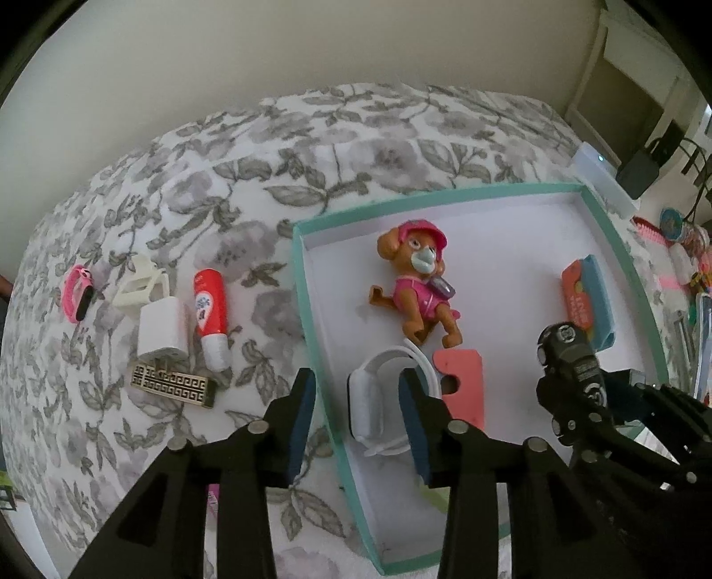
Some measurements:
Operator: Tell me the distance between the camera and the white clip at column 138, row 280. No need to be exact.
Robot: 179 mm or so.
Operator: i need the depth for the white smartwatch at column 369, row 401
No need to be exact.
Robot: 135 mm, roughly.
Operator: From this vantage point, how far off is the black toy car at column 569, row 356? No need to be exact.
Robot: 111 mm, roughly.
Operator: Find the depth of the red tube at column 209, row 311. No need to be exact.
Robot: It's roughly 171 mm from the lens.
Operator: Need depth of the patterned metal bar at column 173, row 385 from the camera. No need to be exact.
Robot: 157 mm, roughly.
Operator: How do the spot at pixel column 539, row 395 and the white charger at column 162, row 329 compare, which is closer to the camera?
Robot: The spot at pixel column 539, row 395, it seems.
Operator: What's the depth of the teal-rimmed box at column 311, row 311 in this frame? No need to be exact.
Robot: Around 162 mm.
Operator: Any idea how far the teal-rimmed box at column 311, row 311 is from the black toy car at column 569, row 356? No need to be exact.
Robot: Looks like 151 mm.
